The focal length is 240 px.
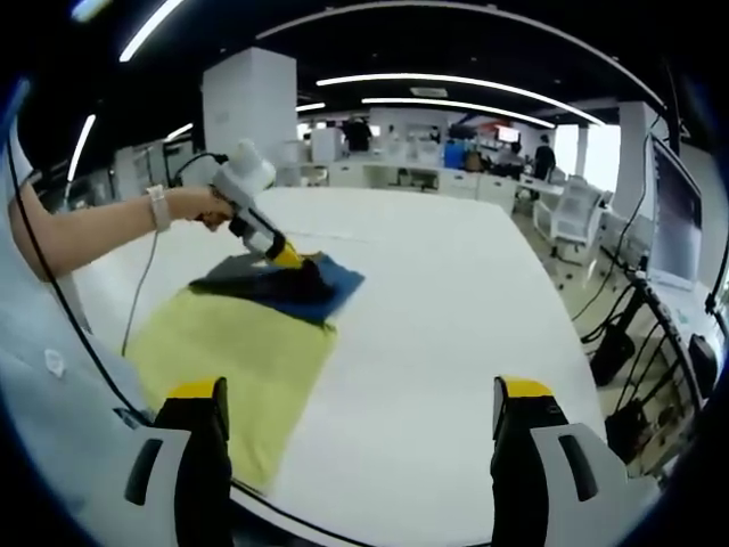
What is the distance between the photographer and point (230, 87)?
209.9 cm

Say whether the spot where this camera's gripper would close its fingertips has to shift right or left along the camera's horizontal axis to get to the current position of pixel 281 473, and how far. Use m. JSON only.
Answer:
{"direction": "left", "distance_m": 0.085}

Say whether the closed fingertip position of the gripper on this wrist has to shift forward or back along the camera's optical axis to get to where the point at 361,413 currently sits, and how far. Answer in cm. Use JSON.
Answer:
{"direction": "forward", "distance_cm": 10.0}

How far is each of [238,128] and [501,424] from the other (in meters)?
3.46

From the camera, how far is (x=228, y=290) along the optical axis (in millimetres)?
418

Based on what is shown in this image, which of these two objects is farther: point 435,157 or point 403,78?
point 403,78

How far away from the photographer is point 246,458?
0.17m

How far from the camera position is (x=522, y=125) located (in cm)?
445.0

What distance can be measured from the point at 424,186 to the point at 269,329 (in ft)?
15.11

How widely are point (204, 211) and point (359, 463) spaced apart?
349 millimetres

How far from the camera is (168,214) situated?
0.791 ft

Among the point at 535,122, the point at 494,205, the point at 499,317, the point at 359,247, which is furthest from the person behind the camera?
the point at 535,122

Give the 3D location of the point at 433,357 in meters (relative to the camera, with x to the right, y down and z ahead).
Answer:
(0.096, 0.106, 0.291)

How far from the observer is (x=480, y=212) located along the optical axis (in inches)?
33.10

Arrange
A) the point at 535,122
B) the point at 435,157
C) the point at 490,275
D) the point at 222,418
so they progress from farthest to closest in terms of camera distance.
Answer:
the point at 535,122 → the point at 435,157 → the point at 490,275 → the point at 222,418

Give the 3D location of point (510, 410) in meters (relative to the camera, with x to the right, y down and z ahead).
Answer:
(0.060, 0.054, 0.071)

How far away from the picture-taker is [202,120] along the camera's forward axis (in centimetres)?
243.3

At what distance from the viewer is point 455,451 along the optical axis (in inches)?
7.01

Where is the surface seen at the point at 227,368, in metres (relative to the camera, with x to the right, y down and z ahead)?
(-0.175, 0.124, 0.269)

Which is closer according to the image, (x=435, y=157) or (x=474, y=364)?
(x=474, y=364)

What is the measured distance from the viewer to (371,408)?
23.2 centimetres

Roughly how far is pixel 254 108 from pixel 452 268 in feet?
10.23

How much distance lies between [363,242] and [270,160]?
9.446 ft

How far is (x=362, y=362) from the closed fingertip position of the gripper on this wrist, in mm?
170

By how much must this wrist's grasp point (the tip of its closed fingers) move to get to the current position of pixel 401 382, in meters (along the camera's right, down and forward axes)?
(0.038, 0.070, 0.134)

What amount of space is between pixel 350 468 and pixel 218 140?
3.71 m

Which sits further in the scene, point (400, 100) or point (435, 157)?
point (400, 100)
